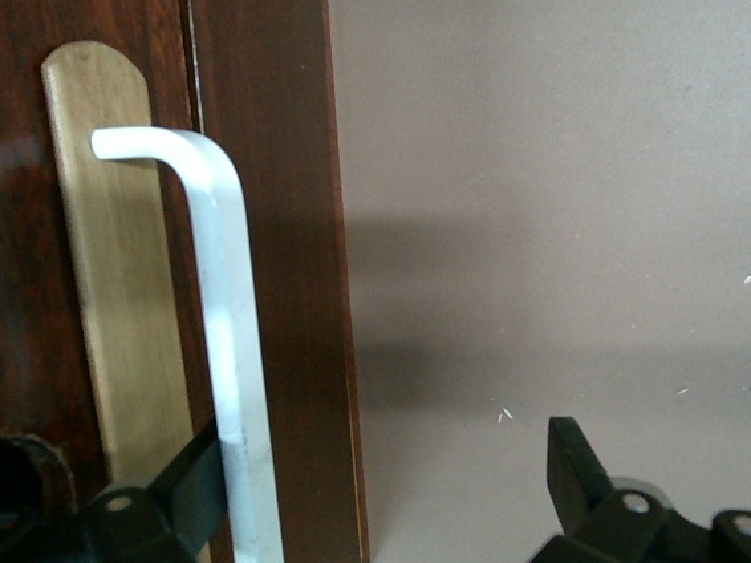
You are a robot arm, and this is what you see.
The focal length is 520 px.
From the fingertips, the distance to the white U-shaped bar handle comes to 10.2 cm.
